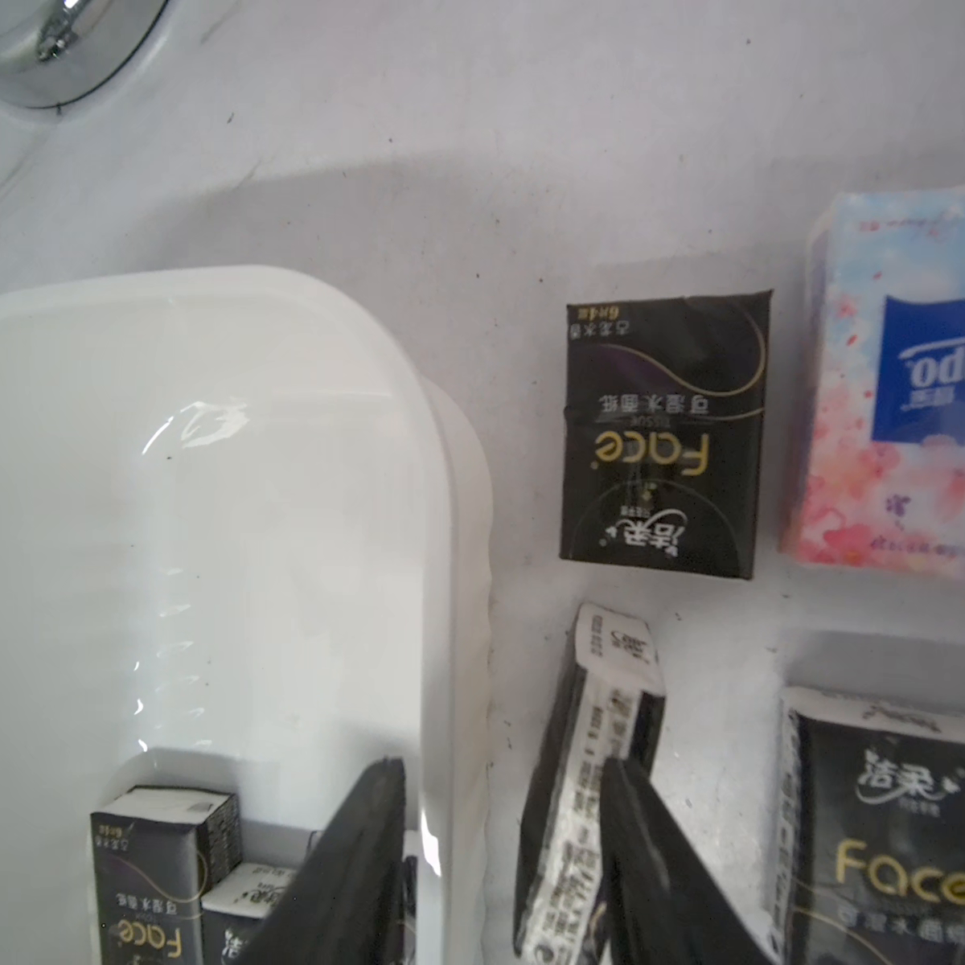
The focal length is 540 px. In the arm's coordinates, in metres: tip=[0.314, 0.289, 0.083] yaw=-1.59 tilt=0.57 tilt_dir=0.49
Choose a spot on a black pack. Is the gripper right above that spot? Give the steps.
Black pack: at (593, 733)
Spot straight below the gripper: (546, 725)
Gap right in the picture ≈ 0.011 m
Gap up in the picture ≈ 0.001 m
Picture right, in the arm's axes = (cos(yaw), sin(yaw)) = (cos(-1.59), sin(-1.59)) = (-0.019, -1.000)
Picture up, in the arm's axes = (-sin(yaw), cos(yaw)) = (1.000, -0.019)
Move = gap right × picture right + gap up × picture up = 0.011 × (-0.019, -1.000) + 0.001 × (1.000, -0.019) = (0.001, -0.011) m
Goal = tip + move = (0.314, 0.289) + (0.001, -0.011) = (0.315, 0.278) m
Distance to move = √(0.001² + (-0.011)²) = 0.011 m
Lined up (within 0.02 m)? 0.011 < 0.02, so yes
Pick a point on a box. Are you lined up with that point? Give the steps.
Box: at (126, 500)
Spot straight below the gripper: (546, 725)
Gap right in the picture ≈ -0.169 m
Gap up in the picture ≈ 0.047 m
Picture right, in the arm's axes = (cos(yaw), sin(yaw)) = (cos(-1.59), sin(-1.59)) = (-0.019, -1.000)
Picture up, in the arm's axes = (-sin(yaw), cos(yaw)) = (1.000, -0.019)
Move = gap right × picture right + gap up × picture up = -0.169 × (-0.019, -1.000) + 0.047 × (1.000, -0.019) = (0.050, 0.168) m
Goal = tip + move = (0.314, 0.289) + (0.050, 0.168) = (0.364, 0.457) m
Distance to move = √(0.050² + 0.168²) = 0.175 m
Lined up (within 0.02 m)? 0.175 ≥ 0.02, so no
